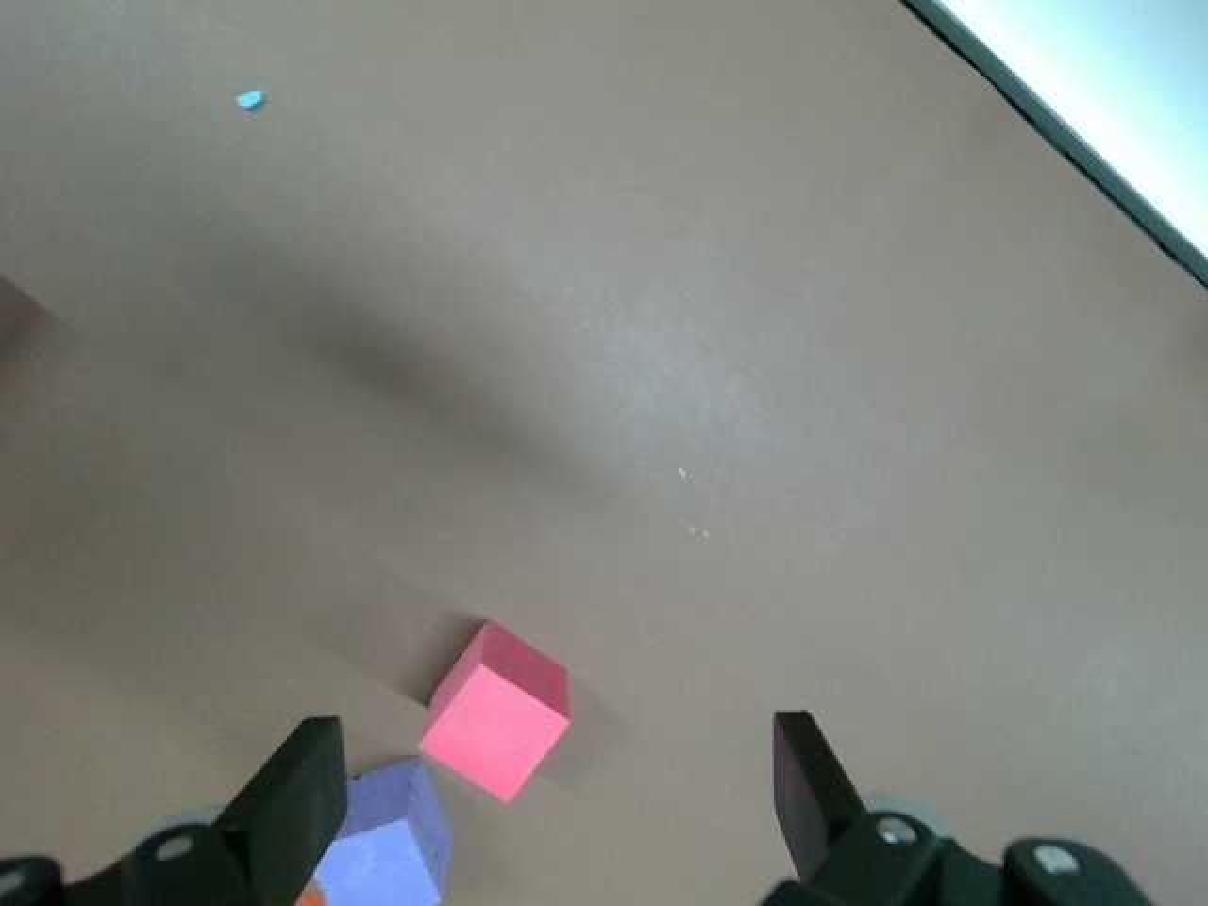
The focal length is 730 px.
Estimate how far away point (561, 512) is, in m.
0.429
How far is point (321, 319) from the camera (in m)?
0.397
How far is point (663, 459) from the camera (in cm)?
42.9
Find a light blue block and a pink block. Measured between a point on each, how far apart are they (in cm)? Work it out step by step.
Light blue block: pixel (387, 857), depth ≈ 39.3 cm
Pink block: pixel (501, 706), depth ≈ 38.5 cm
Offset across the image ≈ 10.7 cm
Depth offset = 39.3 - 38.5 = 0.8 cm
Straight-line distance = √(offset across the image² + depth offset²) = √(10.7² + 0.8²) = 10.7 cm
